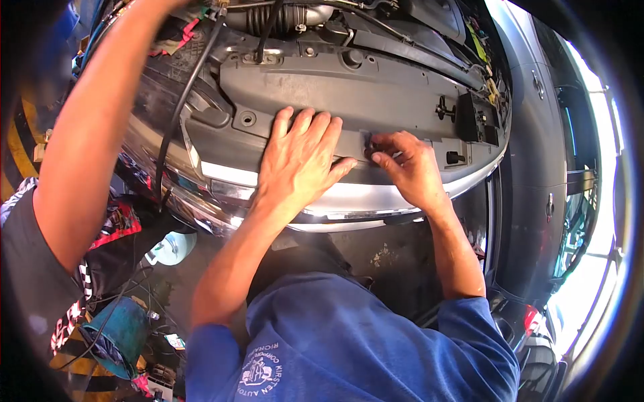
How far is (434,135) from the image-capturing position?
0.41 meters

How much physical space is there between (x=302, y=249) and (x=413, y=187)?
1.529 feet

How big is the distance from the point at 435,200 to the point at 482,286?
0.20 metres

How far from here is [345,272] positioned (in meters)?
0.54

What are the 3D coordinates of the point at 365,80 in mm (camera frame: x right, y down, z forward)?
(85, -208, 304)

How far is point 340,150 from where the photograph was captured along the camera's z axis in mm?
287

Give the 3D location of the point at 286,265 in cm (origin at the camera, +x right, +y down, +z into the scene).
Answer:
(-8.3, 18.5, 56.3)

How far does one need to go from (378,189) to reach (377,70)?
0.24m

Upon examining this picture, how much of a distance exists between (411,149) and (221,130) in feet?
0.80

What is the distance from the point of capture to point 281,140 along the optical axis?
0.24 meters

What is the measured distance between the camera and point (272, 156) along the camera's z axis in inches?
9.54

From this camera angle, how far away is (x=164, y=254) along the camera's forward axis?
0.74 m

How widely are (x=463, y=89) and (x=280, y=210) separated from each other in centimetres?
56.7

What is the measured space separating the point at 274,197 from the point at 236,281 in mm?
125

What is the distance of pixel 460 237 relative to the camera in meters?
0.26

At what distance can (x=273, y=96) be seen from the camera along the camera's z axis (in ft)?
0.87

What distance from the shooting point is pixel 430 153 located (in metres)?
0.24

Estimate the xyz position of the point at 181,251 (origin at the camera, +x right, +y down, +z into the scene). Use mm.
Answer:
(-647, 247, 817)
